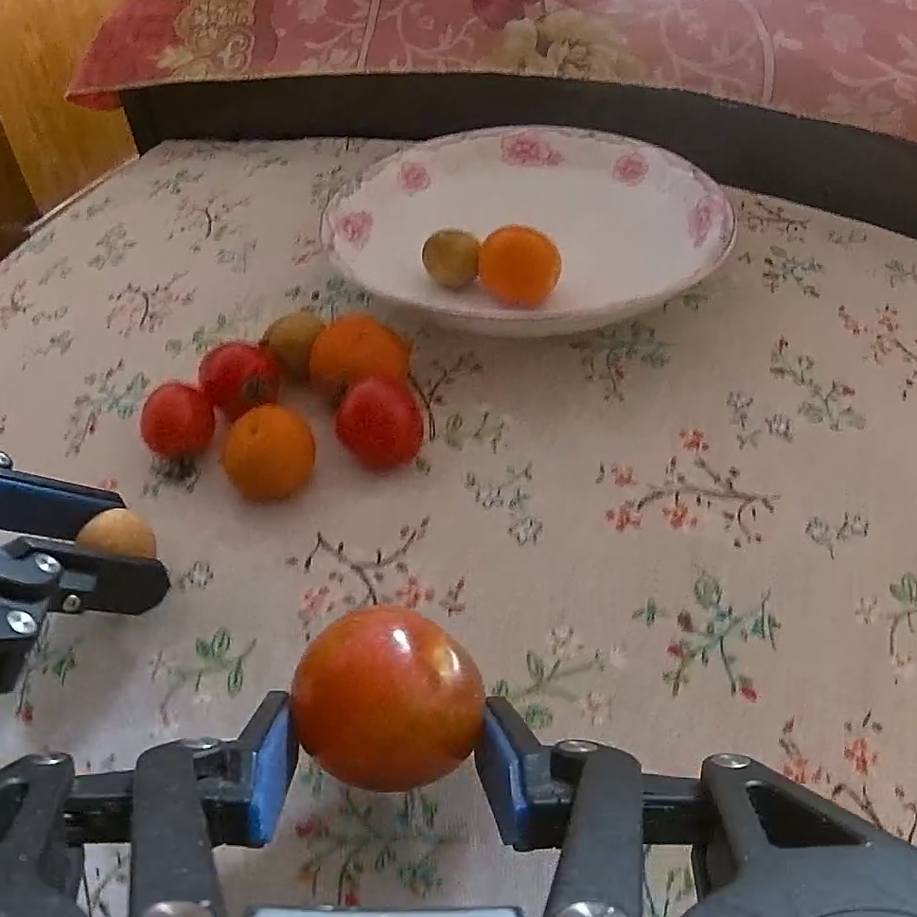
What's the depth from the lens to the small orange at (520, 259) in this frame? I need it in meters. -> Roughly 0.254 meters
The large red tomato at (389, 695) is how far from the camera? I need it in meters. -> Roughly 0.122 meters
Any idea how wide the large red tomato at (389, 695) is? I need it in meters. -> Roughly 0.036 meters
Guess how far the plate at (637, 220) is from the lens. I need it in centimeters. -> Roughly 29.2 centimeters
